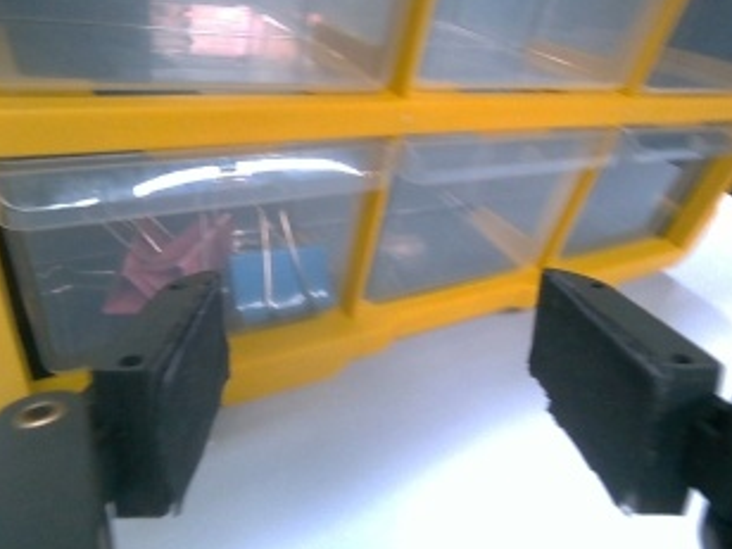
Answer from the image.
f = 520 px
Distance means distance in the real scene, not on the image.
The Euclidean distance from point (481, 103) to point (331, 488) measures 5.7 inches.
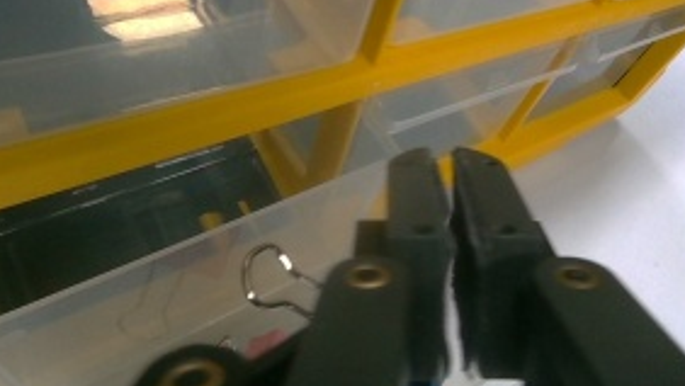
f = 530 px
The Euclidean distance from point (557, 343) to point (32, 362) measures 5.5 inches.
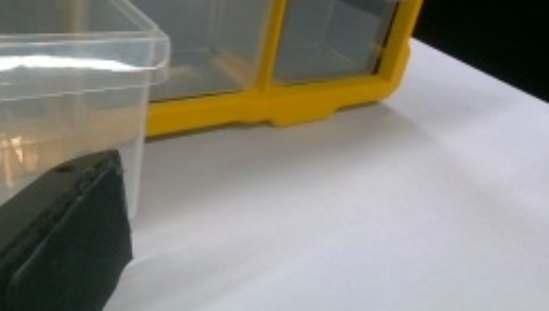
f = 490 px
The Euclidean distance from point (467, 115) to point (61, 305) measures 16.4 inches.
